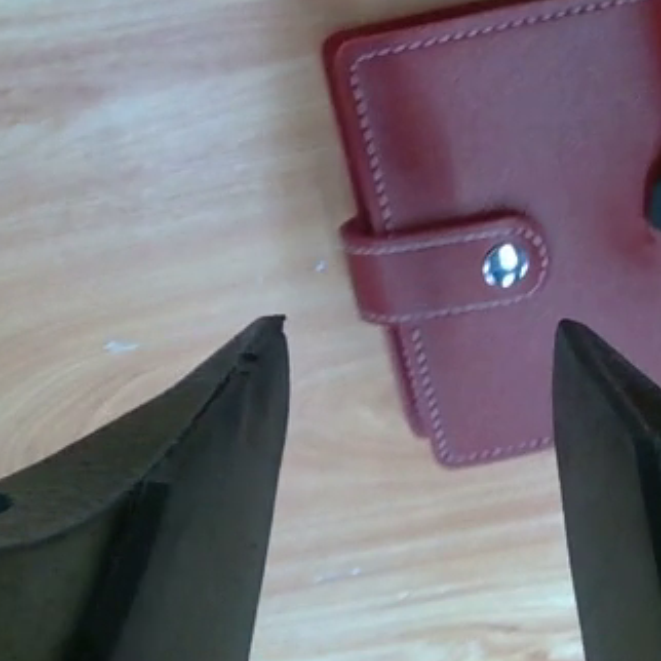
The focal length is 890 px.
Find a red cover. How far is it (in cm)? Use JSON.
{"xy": [510, 99], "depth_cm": 18.3}
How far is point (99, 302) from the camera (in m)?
0.209
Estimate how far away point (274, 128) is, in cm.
19.8
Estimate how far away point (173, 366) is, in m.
0.216
